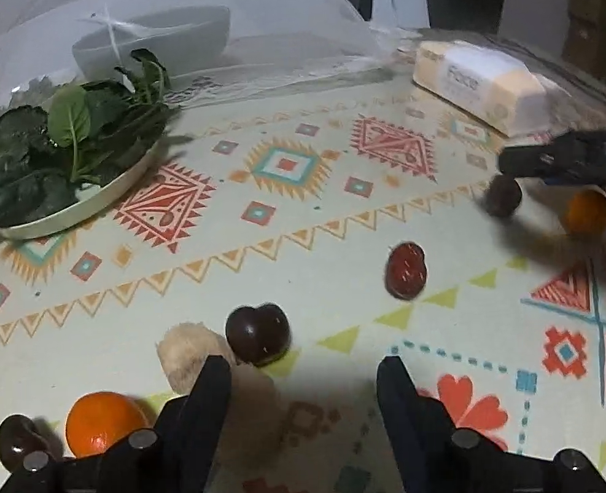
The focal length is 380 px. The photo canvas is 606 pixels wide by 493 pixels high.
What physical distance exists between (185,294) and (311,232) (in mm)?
82

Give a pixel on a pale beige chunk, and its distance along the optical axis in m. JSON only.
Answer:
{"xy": [192, 353], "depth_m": 0.137}

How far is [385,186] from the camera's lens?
0.26 meters

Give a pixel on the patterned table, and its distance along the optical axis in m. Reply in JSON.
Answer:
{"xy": [321, 244], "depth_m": 0.216}

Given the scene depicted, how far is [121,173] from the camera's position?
0.24 meters

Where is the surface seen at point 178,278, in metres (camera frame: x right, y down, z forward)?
(-0.068, 0.017, 0.200)

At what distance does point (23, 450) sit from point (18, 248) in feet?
0.55

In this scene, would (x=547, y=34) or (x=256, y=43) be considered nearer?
(x=256, y=43)

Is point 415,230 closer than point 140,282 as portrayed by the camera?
No

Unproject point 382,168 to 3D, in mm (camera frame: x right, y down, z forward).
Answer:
(59, -59, 274)

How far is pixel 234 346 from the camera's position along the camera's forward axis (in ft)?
0.49

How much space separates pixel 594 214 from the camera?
0.671 ft

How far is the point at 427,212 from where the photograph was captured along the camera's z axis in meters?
0.24

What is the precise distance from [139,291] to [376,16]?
37.04 inches

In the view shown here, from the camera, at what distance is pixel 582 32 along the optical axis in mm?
1683

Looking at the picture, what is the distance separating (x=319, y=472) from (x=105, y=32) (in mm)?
511

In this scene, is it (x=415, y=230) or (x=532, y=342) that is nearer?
(x=532, y=342)

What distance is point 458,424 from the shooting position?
141 millimetres

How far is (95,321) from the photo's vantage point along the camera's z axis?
177 millimetres
